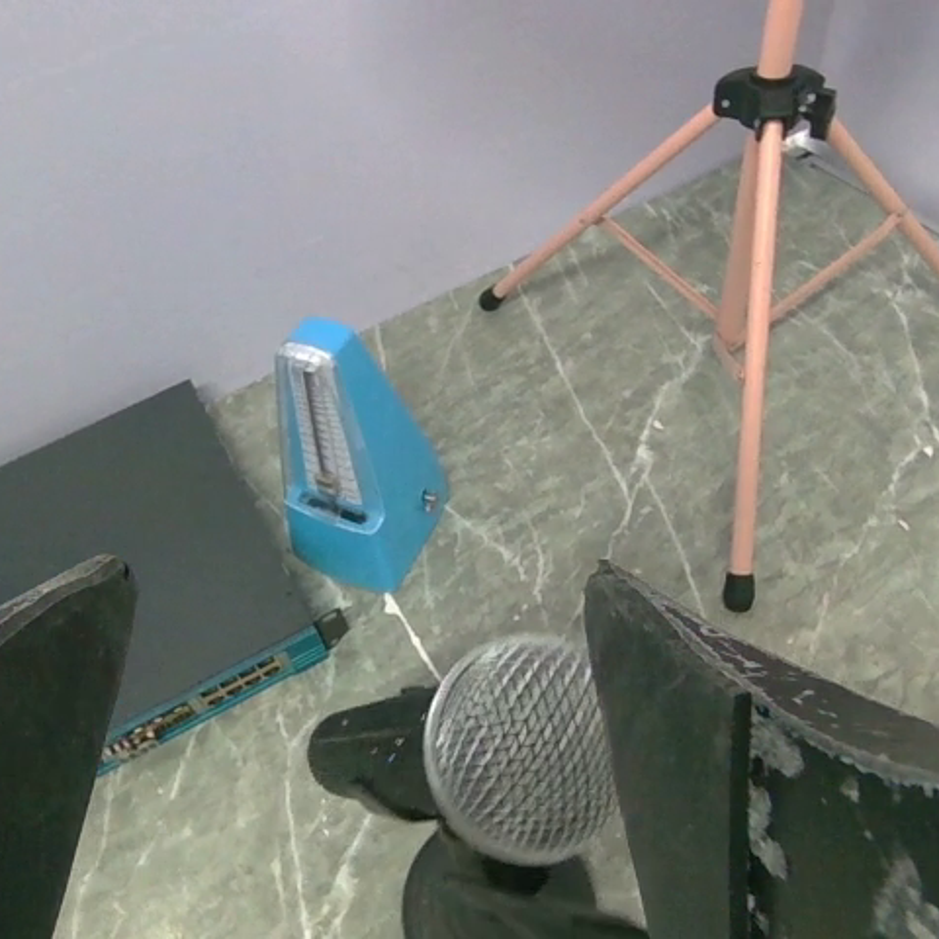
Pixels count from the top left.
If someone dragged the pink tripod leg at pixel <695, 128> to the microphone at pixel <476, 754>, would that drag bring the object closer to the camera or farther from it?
closer
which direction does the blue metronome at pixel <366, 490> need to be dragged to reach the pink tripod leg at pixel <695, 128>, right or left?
right
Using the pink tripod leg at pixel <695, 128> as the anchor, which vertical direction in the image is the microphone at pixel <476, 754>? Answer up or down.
down
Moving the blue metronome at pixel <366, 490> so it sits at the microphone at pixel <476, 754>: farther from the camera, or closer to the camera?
closer
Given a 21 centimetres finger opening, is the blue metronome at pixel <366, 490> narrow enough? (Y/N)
Y
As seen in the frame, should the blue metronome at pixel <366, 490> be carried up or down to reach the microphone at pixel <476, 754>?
down
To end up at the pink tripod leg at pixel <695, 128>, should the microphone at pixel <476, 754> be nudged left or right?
right
